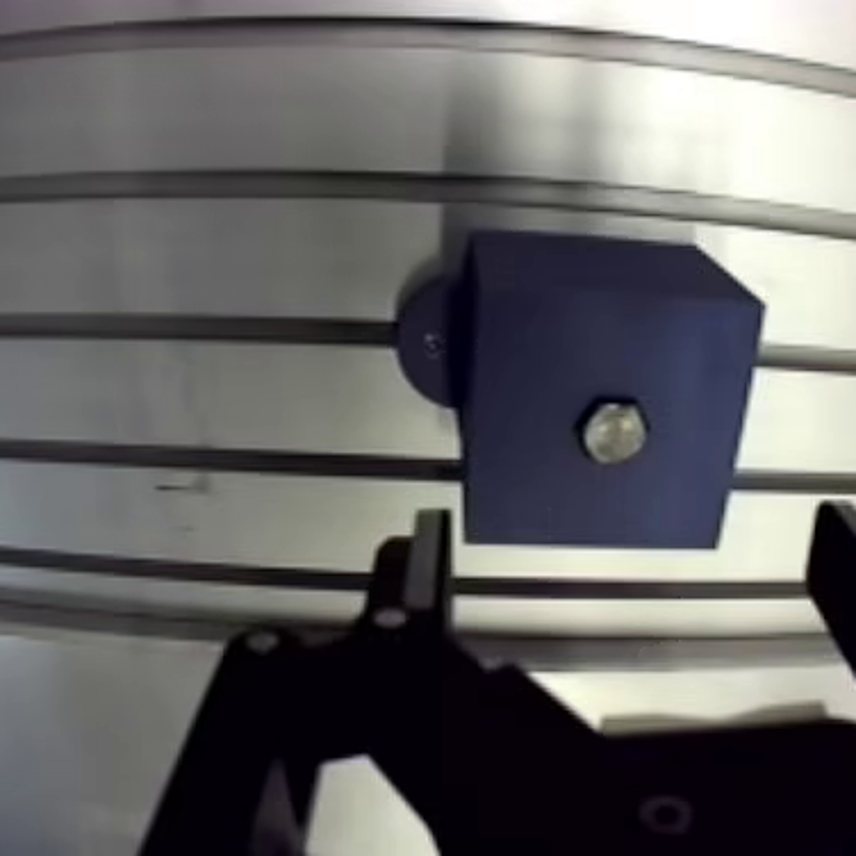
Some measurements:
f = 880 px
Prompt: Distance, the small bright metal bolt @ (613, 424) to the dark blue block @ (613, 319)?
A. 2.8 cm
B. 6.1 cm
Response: A.

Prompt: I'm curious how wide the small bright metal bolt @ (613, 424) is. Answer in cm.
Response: 1.7 cm

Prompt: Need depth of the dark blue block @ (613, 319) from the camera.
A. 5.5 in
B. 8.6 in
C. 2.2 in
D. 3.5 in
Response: B.

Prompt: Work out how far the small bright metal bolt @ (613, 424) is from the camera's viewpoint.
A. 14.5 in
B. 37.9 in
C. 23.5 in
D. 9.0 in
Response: D.

